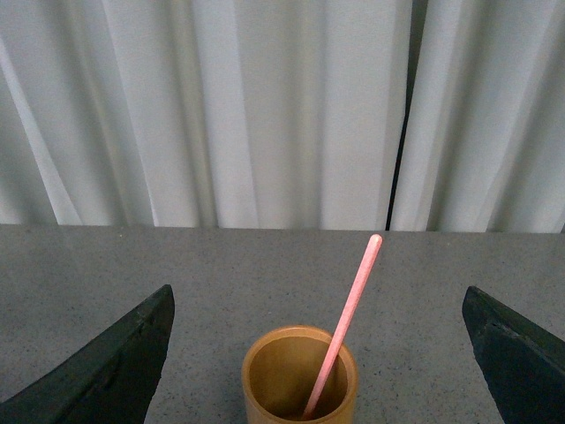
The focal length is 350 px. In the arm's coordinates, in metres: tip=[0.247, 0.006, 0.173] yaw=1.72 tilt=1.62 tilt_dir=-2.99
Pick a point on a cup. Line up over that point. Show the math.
Cup: pixel (283, 361)
Going straight down, the gripper lands: below the picture
Gap right in the picture ≈ -0.012 m
Gap up in the picture ≈ 0.126 m
Picture right, in the arm's axes = (cos(yaw), sin(yaw)) = (cos(1.72), sin(1.72)) = (-0.149, 0.989)
Picture up, in the arm's axes = (-sin(yaw), cos(yaw)) = (-0.989, -0.149)
Move = gap right × picture right + gap up × picture up = -0.012 × (-0.149, 0.989) + 0.126 × (-0.989, -0.149) = (-0.123, -0.031) m
Goal = tip + move = (0.247, 0.006) + (-0.123, -0.031) = (0.124, -0.025) m
Distance to move = √((-0.123)² + (-0.031)²) = 0.127 m
Lined up before moving (within 0.02 m)? 0.127 ≥ 0.02, so no
